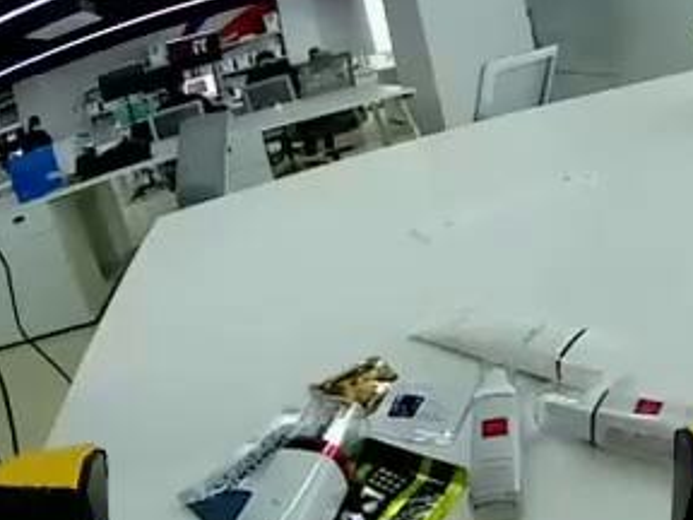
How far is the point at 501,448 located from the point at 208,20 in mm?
5778

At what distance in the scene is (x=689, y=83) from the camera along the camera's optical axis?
1117mm

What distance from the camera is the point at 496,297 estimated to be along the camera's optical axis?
0.461m

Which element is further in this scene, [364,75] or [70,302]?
[364,75]

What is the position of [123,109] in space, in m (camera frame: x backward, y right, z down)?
(-5.136, -2.523, -1.612)

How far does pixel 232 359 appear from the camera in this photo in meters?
0.485

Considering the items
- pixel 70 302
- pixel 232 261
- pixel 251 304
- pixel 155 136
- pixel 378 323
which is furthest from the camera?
pixel 155 136

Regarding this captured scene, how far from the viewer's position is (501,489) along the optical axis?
236 mm

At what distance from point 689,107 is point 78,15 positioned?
5.859 metres

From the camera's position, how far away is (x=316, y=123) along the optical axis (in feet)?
11.879

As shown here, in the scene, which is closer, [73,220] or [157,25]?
[73,220]

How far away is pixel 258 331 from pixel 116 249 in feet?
9.650

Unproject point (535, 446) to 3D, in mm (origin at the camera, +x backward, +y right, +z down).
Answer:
(-286, 114, 118)

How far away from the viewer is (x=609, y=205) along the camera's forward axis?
1.850 ft

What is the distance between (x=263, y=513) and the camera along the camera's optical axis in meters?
0.245

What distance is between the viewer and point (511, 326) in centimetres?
38.1

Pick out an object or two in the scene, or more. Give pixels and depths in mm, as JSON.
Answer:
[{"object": "red-labelled tube", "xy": [631, 417], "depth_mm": 244}, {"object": "white table", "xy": [643, 186], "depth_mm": 586}, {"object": "small white tube", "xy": [496, 446], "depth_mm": 263}, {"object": "longer tube", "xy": [518, 345], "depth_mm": 352}]

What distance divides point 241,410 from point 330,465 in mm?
149
